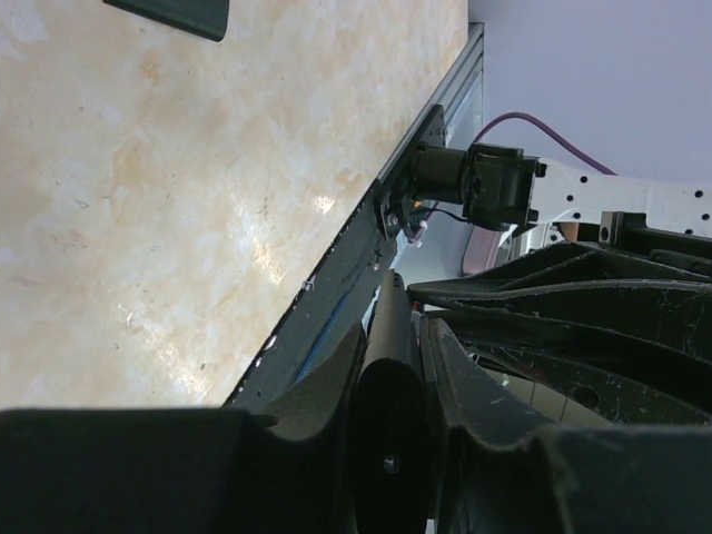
Going by depth from the camera, is pixel [681, 130] the nearer one relative to pixel [450, 305]? no
What is the direct line distance between pixel [508, 104] and pixel [681, 130], in cm? The distance separating pixel [508, 104] and pixel [681, 130] is roughly 26.7 cm.
What distance is pixel [480, 88] from the camera at, in cm? Pixel [480, 88] lies at roughly 77.0 cm from the camera.
